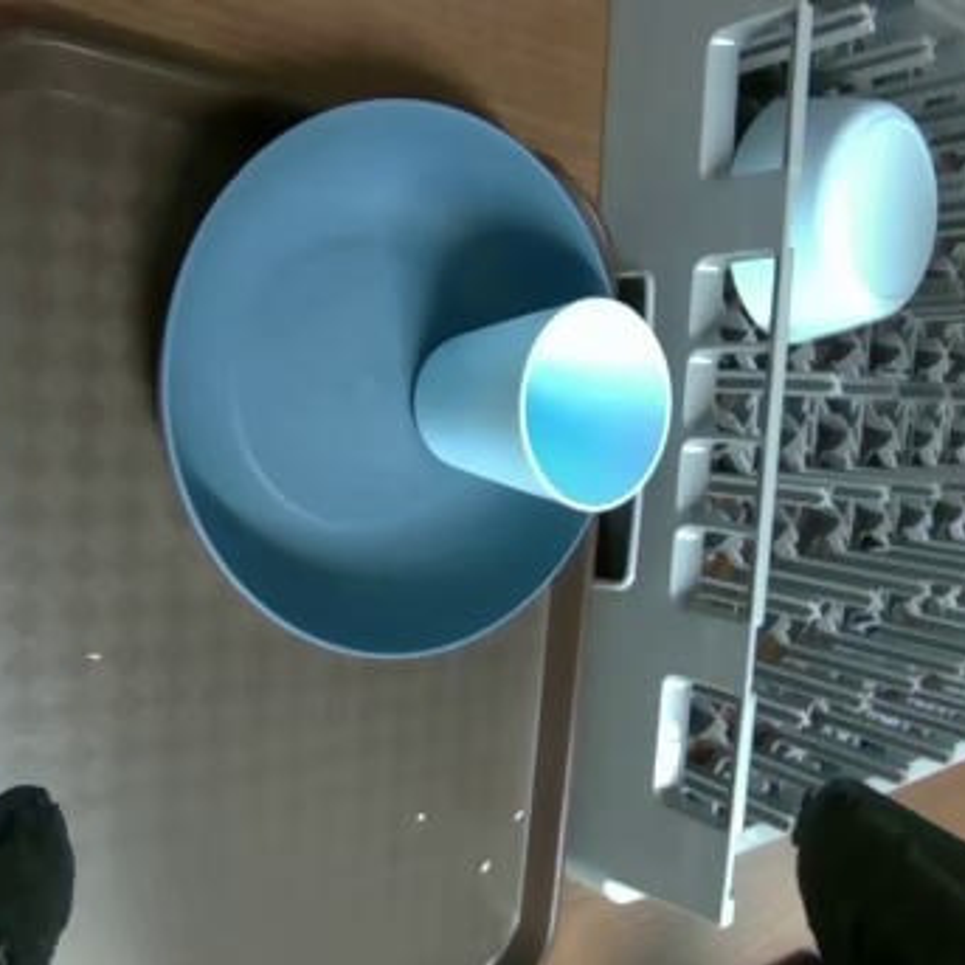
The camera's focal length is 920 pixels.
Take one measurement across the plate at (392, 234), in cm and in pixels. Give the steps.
Physical size ~ 19.8 cm
Edges: (353, 654), (407, 103)
Apparent size = sqrt((407 - 353)**2 + (654 - 103)**2) = 554 px
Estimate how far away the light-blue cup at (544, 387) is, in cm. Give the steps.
Physical size ~ 9.7 cm
Edges: (436, 352), (668, 429)
Apparent size = sqrt((668 - 436)**2 + (429 - 352)**2) = 244 px
Distance from the camera = focal length * physical size / apparent size = 920 * 9.7 / 244 = 36.6 cm
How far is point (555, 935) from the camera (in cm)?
49.4
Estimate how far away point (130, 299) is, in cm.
32.0
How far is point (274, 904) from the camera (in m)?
0.383
